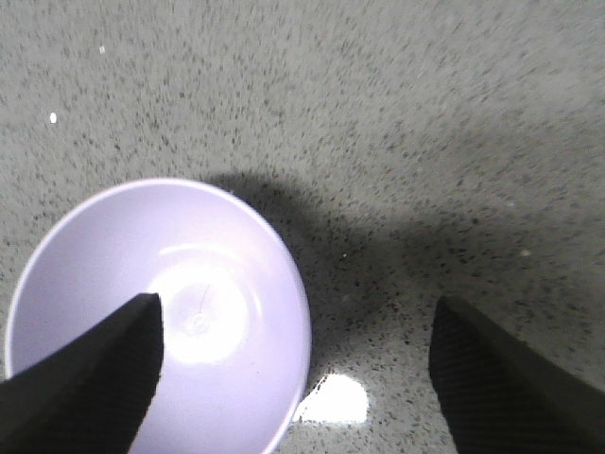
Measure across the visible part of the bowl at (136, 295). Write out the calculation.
Actual span ≈ 13.0 cm
Edges: (43, 238), (300, 397)
Span in pixels = √((300 - 43)² + (397 - 238)²) = 302 px
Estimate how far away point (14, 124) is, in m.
0.287
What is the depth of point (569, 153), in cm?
23.2
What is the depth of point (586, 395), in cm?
7.6
